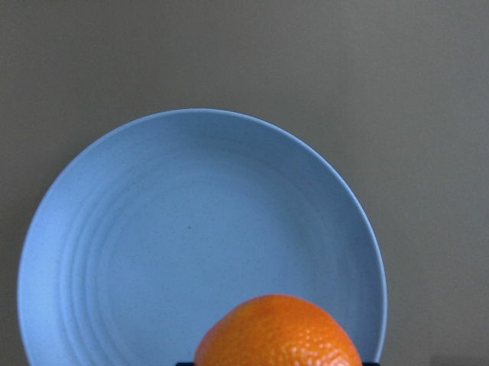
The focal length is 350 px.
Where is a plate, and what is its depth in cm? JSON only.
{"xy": [192, 213], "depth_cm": 24.3}
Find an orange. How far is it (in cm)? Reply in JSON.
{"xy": [272, 329], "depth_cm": 12.6}
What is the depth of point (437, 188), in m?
0.235
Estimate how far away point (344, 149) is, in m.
0.241
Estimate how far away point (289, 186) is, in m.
0.233
